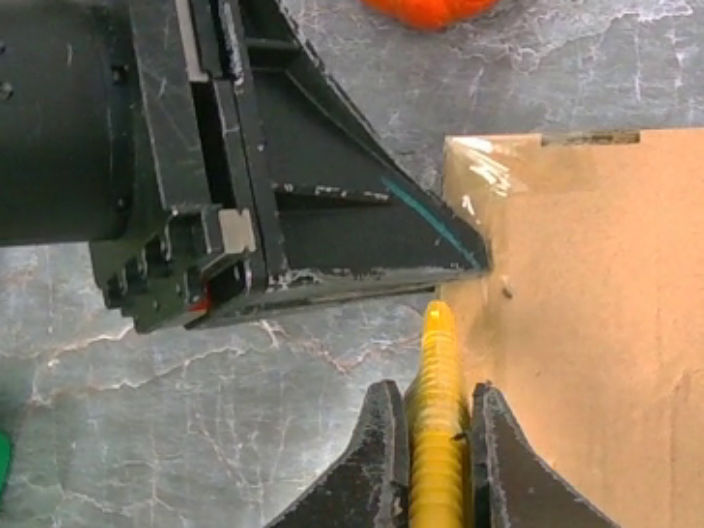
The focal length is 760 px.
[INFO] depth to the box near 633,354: 22.8cm
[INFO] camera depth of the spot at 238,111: 17.8cm
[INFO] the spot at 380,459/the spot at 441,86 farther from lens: the spot at 441,86
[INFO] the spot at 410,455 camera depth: 11.4cm
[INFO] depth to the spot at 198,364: 31.1cm
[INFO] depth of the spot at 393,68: 31.3cm
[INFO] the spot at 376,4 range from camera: 29.2cm
